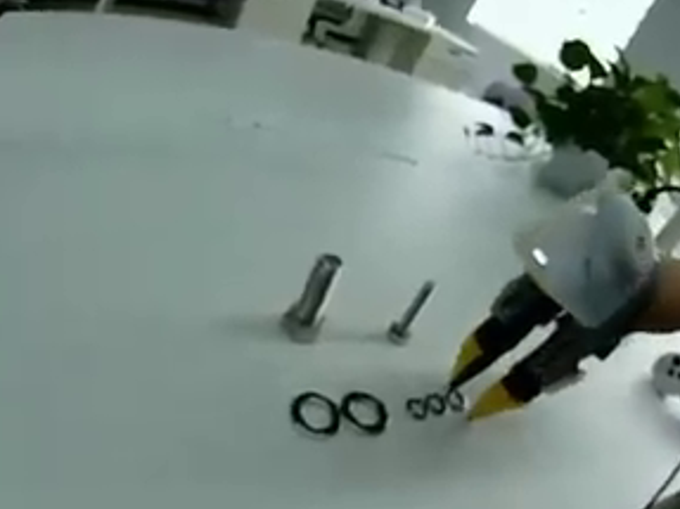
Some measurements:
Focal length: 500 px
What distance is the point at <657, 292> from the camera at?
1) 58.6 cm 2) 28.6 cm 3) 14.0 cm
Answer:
2
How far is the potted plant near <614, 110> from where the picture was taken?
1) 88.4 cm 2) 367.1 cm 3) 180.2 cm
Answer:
1
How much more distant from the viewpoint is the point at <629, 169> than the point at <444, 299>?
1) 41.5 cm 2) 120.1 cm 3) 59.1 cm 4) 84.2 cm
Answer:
1
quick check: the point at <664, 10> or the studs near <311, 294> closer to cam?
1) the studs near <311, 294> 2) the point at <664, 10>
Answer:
1
